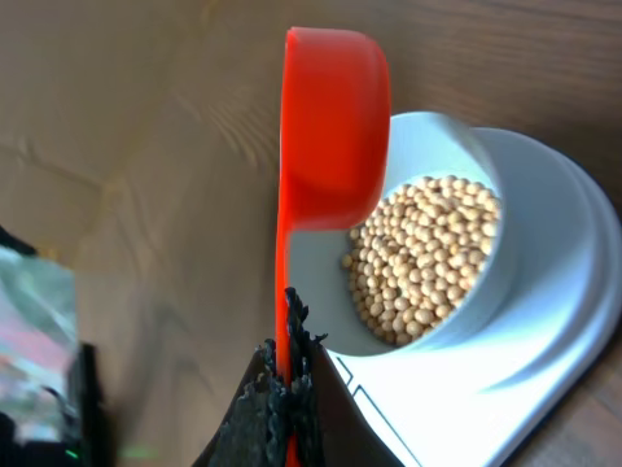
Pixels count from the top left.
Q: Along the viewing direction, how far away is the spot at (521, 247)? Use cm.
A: Roughly 19.0cm.
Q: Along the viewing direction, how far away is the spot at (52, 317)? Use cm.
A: Roughly 97.7cm.
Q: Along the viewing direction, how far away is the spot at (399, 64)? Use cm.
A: Roughly 35.7cm.
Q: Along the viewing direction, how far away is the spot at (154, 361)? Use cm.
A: Roughly 47.9cm.
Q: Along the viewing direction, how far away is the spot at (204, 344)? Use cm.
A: Roughly 41.7cm.
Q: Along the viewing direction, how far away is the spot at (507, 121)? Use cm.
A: Roughly 26.7cm.
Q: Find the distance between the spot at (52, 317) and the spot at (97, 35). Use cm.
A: Just about 65.9cm.
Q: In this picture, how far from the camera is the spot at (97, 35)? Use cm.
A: The camera is 76.8cm from the spot at (97, 35).
